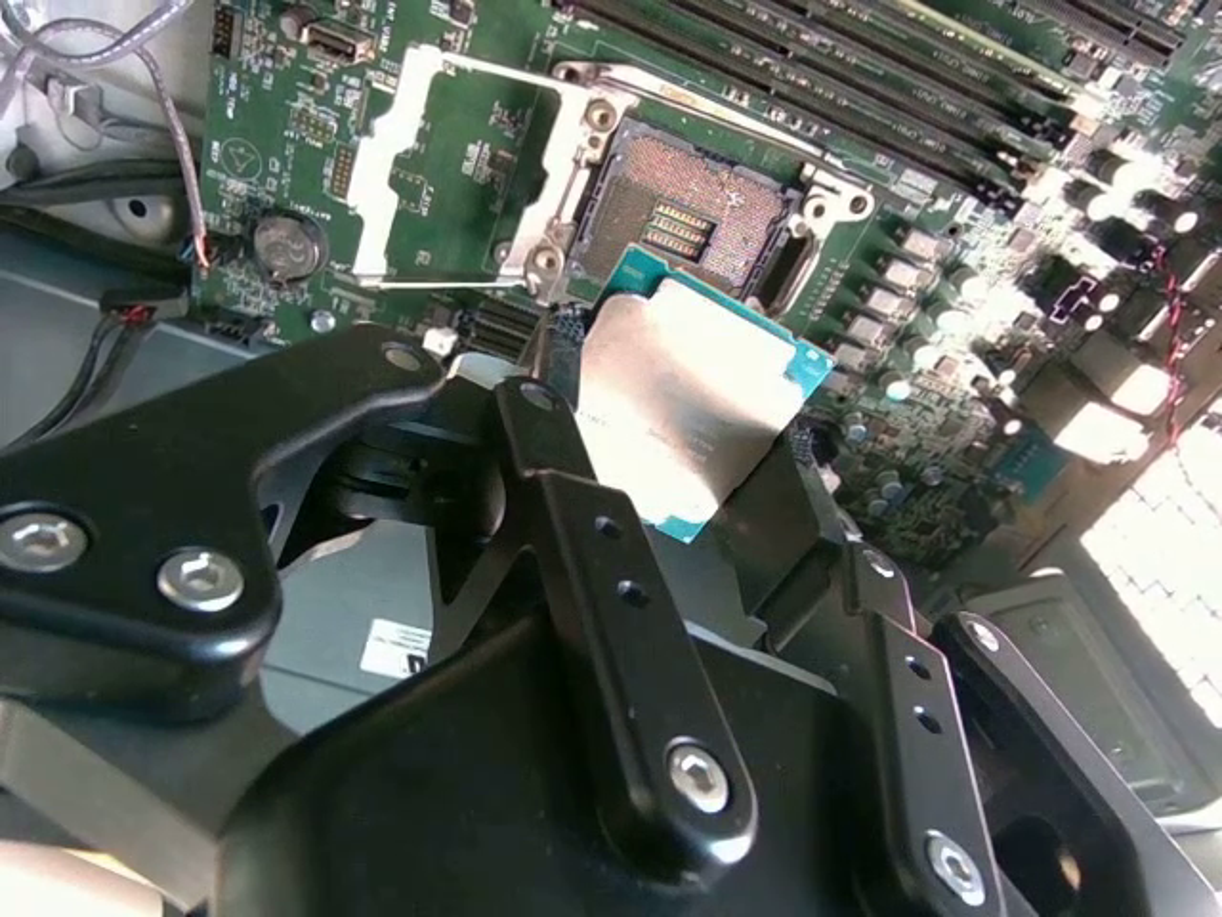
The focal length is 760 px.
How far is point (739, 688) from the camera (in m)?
0.083
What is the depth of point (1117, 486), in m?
0.247
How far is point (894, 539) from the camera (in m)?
0.306
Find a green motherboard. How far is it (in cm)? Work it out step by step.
Position in the image: (913, 180)
Endpoints: (195, 283), (1161, 283)
Apparent size = 1161 − 195 = 966 px
Actual size ≈ 31.0 cm
Depth = focal length × actual size ÷ apparent size = 760 × 31.0 ÷ 966 = 24.4 cm
